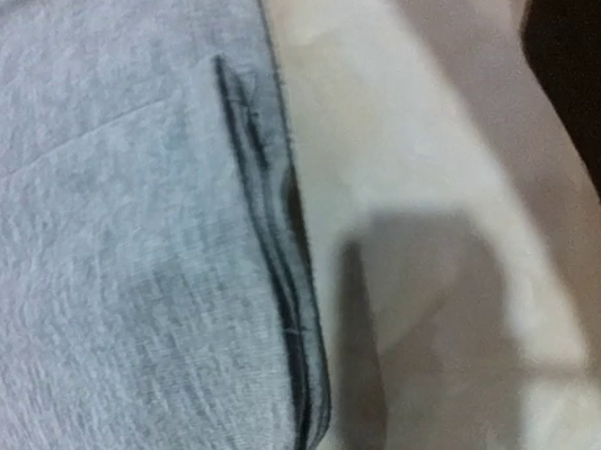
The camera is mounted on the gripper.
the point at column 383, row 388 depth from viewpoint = 3.6 inches
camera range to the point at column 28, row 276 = 3.8 inches
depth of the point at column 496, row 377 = 3.5 inches
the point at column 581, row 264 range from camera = 3.6 inches
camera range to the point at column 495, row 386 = 3.5 inches
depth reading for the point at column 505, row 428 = 3.5 inches
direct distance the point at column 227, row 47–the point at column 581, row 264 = 3.8 inches
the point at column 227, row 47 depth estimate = 3.9 inches
